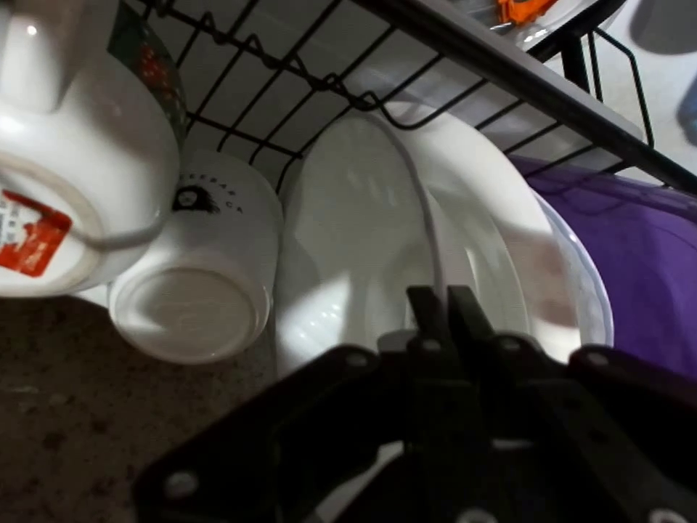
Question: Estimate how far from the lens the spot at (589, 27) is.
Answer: The image puts the spot at (589, 27) at a depth of 42.3 centimeters.

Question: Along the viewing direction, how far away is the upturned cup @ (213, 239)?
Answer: The camera is separated from the upturned cup @ (213, 239) by 25.6 centimeters.

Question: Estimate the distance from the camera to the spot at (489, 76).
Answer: Measured from the camera, the spot at (489, 76) is 19.3 centimeters away.

